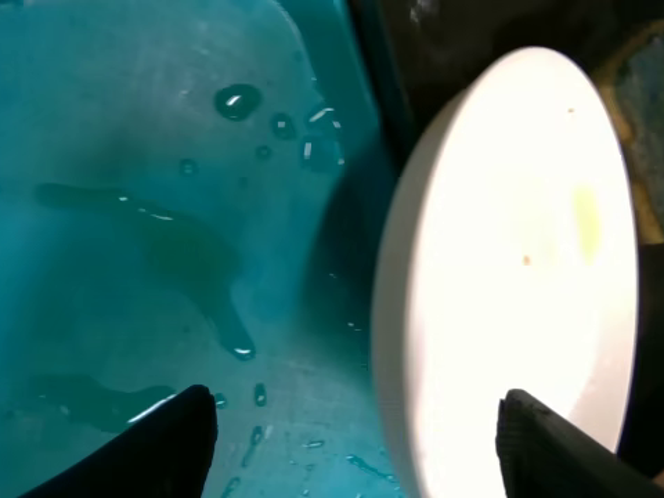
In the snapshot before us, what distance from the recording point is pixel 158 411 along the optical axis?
0.262 ft

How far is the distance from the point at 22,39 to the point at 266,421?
0.153m

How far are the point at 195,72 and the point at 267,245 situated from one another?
64mm

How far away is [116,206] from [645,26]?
229mm

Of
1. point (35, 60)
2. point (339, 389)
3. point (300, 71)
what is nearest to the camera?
point (35, 60)

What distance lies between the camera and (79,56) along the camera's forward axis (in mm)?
141

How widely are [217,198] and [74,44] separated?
2.44 inches

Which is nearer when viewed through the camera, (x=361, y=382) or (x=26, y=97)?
(x=26, y=97)

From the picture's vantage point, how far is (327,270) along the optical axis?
180 millimetres

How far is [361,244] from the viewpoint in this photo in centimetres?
18.3

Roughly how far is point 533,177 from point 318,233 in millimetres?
88

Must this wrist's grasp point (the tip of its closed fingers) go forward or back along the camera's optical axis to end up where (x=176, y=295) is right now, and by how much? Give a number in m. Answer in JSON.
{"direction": "forward", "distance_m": 0.068}

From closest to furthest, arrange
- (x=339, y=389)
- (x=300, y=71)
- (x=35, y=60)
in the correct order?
(x=35, y=60)
(x=300, y=71)
(x=339, y=389)

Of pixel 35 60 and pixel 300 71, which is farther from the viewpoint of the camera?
pixel 300 71

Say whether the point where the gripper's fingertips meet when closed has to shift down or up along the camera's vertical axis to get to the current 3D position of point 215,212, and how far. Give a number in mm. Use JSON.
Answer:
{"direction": "up", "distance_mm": 47}

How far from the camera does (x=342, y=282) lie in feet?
0.601

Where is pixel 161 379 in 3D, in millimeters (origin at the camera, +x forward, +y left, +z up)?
(167, 62, -48)

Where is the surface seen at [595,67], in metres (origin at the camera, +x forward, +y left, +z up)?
(0.196, -0.120, 0.083)

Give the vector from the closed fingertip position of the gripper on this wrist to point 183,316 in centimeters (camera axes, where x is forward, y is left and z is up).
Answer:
(7.0, 5.8, 1.0)

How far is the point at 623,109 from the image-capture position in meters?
0.183

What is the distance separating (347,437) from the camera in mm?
198

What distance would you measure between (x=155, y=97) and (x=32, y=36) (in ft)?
0.117

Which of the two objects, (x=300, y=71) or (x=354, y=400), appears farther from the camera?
(x=354, y=400)

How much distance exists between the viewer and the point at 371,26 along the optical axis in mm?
160

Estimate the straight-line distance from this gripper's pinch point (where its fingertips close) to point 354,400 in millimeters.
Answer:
105

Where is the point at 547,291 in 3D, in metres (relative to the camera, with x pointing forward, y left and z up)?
(0.185, -0.091, -0.018)

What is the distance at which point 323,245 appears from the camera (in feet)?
0.581
